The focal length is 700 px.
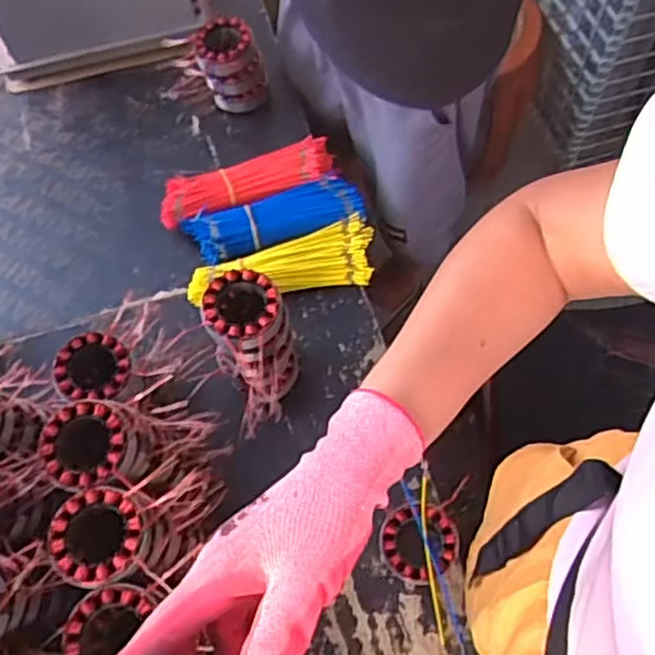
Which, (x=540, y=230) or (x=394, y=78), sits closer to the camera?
(x=540, y=230)

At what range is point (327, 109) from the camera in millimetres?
1084

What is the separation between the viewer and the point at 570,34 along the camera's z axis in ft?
4.29

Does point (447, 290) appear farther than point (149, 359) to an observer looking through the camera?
No

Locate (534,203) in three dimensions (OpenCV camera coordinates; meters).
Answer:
(0.123, -0.074, 0.417)

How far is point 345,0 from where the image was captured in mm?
711

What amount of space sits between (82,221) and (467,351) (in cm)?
77.9

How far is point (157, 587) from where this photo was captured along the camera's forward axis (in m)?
0.62

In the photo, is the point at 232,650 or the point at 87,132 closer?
the point at 232,650

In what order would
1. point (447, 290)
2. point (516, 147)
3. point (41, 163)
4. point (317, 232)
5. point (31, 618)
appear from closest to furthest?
point (447, 290) → point (31, 618) → point (317, 232) → point (41, 163) → point (516, 147)

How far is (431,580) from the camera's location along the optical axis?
779 millimetres

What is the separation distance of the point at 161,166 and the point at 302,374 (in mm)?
393

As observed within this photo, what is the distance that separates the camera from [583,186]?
1.340 feet

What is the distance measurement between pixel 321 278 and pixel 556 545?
517 mm

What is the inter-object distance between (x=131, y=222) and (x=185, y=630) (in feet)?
2.58

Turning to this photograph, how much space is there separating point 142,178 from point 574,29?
833 mm

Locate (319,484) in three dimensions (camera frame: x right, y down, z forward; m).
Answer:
(-0.004, 0.073, 0.323)

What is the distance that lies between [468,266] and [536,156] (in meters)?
1.28

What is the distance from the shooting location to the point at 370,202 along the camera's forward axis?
1.22 meters

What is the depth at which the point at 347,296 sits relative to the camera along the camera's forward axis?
0.95 metres

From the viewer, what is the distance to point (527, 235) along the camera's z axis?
1.338 feet

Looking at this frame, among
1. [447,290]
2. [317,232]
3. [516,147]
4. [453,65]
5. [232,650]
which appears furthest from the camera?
[516,147]

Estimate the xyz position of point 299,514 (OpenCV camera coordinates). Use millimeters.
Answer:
(-13, 84, 315)
